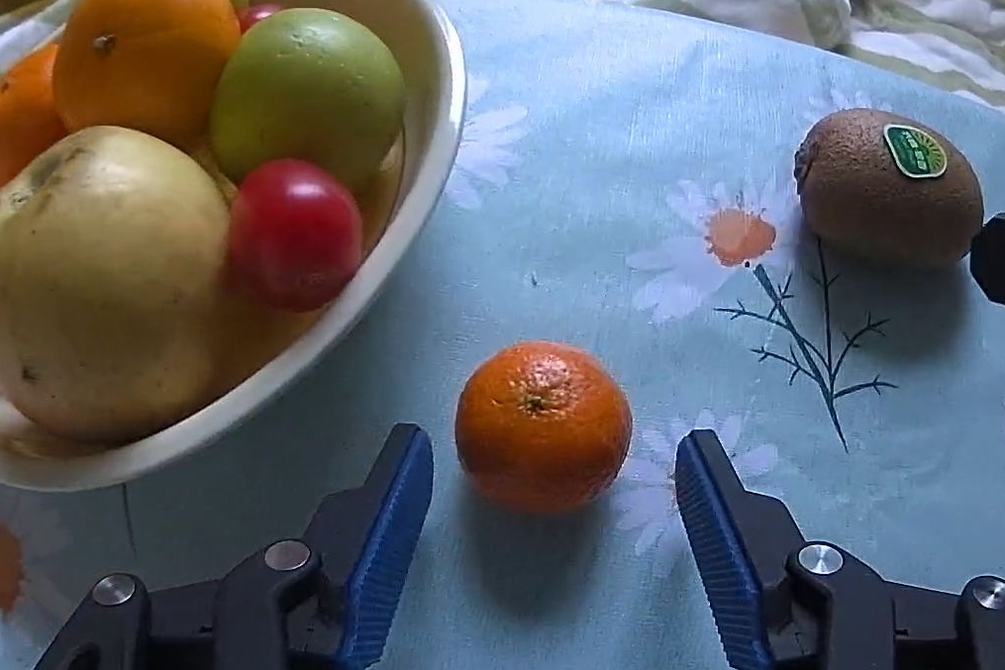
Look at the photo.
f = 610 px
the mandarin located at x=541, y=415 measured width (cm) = 3.5
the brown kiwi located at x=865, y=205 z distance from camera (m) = 0.147
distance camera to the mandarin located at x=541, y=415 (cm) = 11.1
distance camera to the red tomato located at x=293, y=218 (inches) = 4.3
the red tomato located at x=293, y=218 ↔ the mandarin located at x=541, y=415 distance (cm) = 6.0
